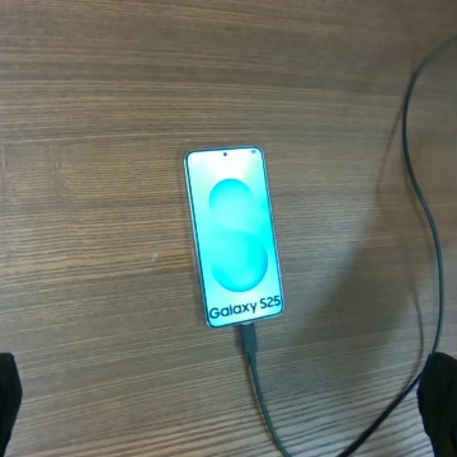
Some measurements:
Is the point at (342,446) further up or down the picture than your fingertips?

The point at (342,446) is further down in the picture.

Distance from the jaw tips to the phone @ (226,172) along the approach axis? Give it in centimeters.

In the pointing direction, the distance still to close between the jaws and the phone is 26.0 centimetres.

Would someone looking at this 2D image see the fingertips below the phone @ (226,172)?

Yes.

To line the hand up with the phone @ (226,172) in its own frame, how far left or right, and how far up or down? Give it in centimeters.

The alignment correction needed for the phone @ (226,172) in the gripper's frame is 0.3 centimetres right and 3.6 centimetres down.

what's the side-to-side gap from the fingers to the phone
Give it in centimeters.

The lateral shift required before the jaws line up with the phone is 0.3 centimetres right.

